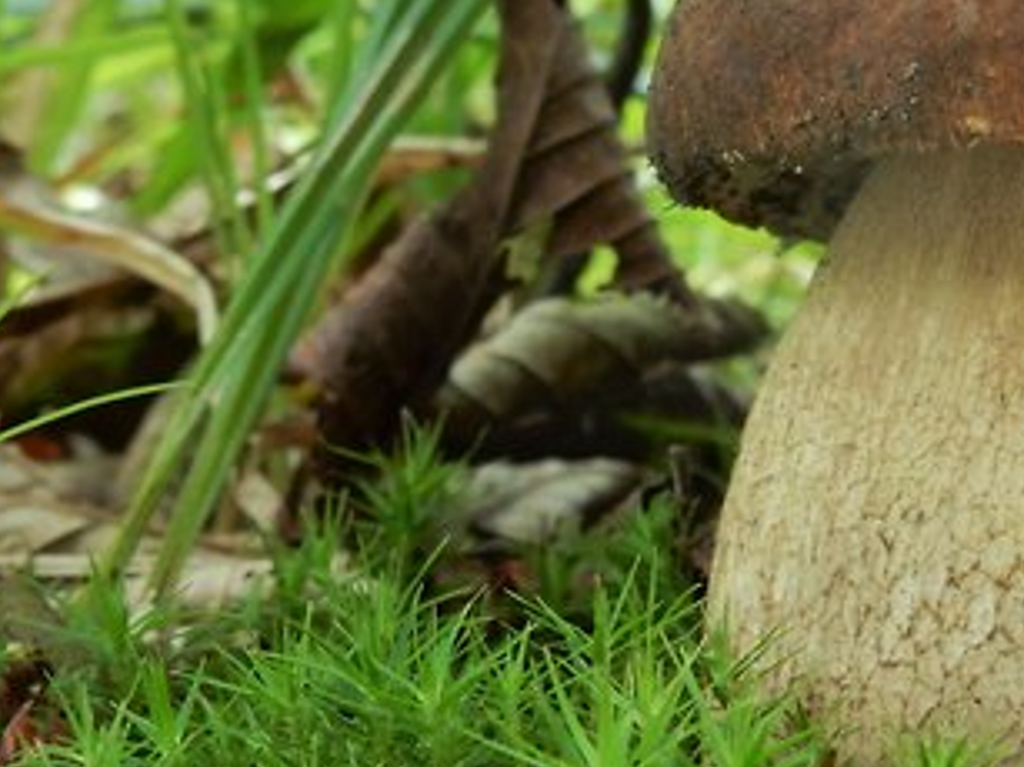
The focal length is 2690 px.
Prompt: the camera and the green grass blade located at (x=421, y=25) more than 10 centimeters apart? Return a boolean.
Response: true

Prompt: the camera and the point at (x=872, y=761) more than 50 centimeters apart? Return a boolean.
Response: false

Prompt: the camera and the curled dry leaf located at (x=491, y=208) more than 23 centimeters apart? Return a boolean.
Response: true

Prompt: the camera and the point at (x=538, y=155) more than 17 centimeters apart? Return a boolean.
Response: true

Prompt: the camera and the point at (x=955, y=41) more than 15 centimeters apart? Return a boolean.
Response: true

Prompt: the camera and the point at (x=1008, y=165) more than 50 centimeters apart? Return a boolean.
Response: false

